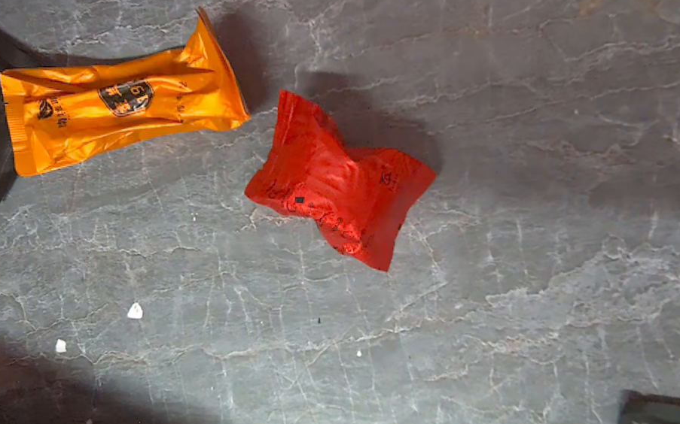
camera range to the spot at (440, 108): 27 centimeters
range the spot at (524, 361) to the spot at (281, 78): 19 centimeters
the spot at (281, 78) distance from lens: 29 centimeters
